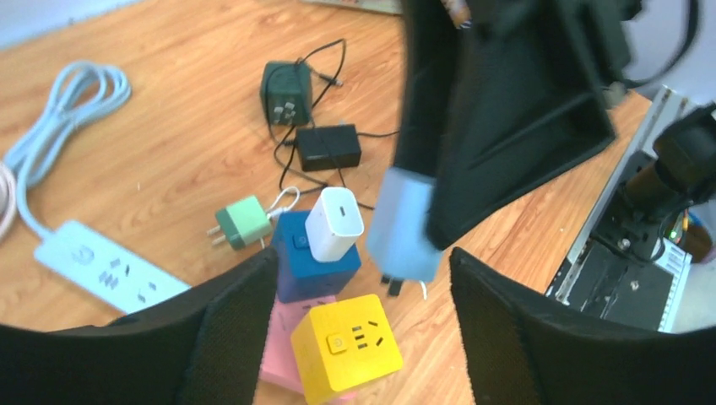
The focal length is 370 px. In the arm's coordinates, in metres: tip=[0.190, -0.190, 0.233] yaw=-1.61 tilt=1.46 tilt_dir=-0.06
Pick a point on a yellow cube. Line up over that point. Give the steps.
Yellow cube: pixel (344, 343)
Spot straight below the gripper: (340, 332)
Error right in the image ~ 0.003 m
Error up in the image ~ -0.008 m
Image right, in the arm's axes = (cos(yaw), sin(yaw)) = (cos(-1.61), sin(-1.61)) = (-0.039, -0.999)
Image up, in the arm's axes = (-sin(yaw), cos(yaw)) = (0.999, -0.039)
Move = error right * image right + error up * image up = 0.003 * (-0.039, -0.999) + (-0.008) * (0.999, -0.039) = (-0.008, -0.003) m
Goal = tip + move = (0.190, -0.190) + (-0.008, -0.003) = (0.182, -0.193) m
Distance to move = sqrt((-0.008)**2 + (-0.003)**2) = 0.009 m
Lined up before moving (within 0.02 m)? 0.009 < 0.02, so yes
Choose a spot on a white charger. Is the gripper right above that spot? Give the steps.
White charger: pixel (334, 221)
Spot straight below the gripper: (340, 332)
Error right in the image ~ -0.010 m
Error up in the image ~ 0.067 m
Image right, in the arm's axes = (cos(yaw), sin(yaw)) = (cos(-1.61), sin(-1.61)) = (-0.039, -0.999)
Image up, in the arm's axes = (-sin(yaw), cos(yaw)) = (0.999, -0.039)
Move = error right * image right + error up * image up = -0.010 * (-0.039, -0.999) + 0.067 * (0.999, -0.039) = (0.067, 0.007) m
Goal = tip + move = (0.190, -0.190) + (0.067, 0.007) = (0.257, -0.183) m
Distance to move = sqrt(0.067**2 + 0.007**2) = 0.067 m
Lined up (within 0.02 m)? 0.067 >= 0.02, so no
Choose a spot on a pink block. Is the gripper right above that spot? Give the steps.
Pink block: pixel (279, 369)
Spot straight below the gripper: (340, 332)
Error right in the image ~ -0.043 m
Error up in the image ~ -0.018 m
Image right, in the arm's axes = (cos(yaw), sin(yaw)) = (cos(-1.61), sin(-1.61)) = (-0.039, -0.999)
Image up, in the arm's axes = (-sin(yaw), cos(yaw)) = (0.999, -0.039)
Move = error right * image right + error up * image up = -0.043 * (-0.039, -0.999) + (-0.018) * (0.999, -0.039) = (-0.016, 0.044) m
Goal = tip + move = (0.190, -0.190) + (-0.016, 0.044) = (0.174, -0.146) m
Distance to move = sqrt((-0.016)**2 + 0.044**2) = 0.047 m
Lined up (within 0.02 m)? 0.047 >= 0.02, so no
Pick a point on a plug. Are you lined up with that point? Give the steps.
Plug: pixel (242, 218)
Spot straight below the gripper: (340, 332)
Error right in the image ~ -0.100 m
Error up in the image ~ 0.121 m
Image right, in the arm's axes = (cos(yaw), sin(yaw)) = (cos(-1.61), sin(-1.61)) = (-0.039, -0.999)
Image up, in the arm's axes = (-sin(yaw), cos(yaw)) = (0.999, -0.039)
Move = error right * image right + error up * image up = -0.100 * (-0.039, -0.999) + 0.121 * (0.999, -0.039) = (0.125, 0.095) m
Goal = tip + move = (0.190, -0.190) + (0.125, 0.095) = (0.315, -0.095) m
Distance to move = sqrt(0.125**2 + 0.095**2) = 0.157 m
Lined up (within 0.02 m)? 0.157 >= 0.02, so no
